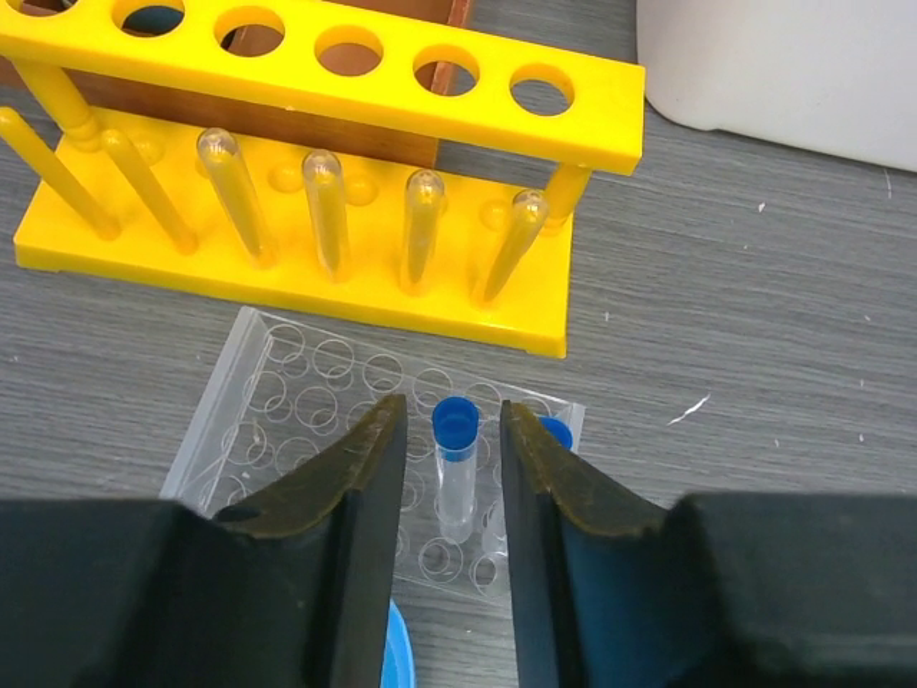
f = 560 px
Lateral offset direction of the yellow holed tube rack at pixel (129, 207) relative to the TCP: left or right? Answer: left
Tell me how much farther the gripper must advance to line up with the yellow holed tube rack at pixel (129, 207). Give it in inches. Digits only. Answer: 4.3
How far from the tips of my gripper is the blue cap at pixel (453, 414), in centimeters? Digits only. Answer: 0.2
